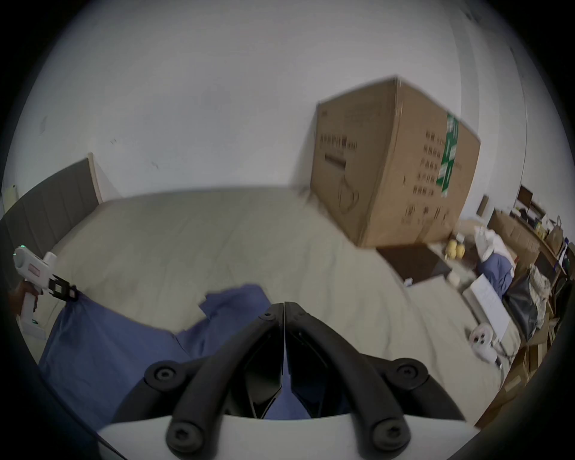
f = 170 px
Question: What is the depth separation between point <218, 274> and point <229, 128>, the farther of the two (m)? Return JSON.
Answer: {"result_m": 0.383}

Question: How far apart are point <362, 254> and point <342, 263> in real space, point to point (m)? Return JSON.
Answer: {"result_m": 0.083}

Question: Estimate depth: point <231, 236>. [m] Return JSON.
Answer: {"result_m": 0.486}

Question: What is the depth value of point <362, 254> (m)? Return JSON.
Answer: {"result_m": 0.452}

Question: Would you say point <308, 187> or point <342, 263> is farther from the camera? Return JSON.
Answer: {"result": "point <308, 187>"}

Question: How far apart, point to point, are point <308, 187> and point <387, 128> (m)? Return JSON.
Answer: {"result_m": 0.665}

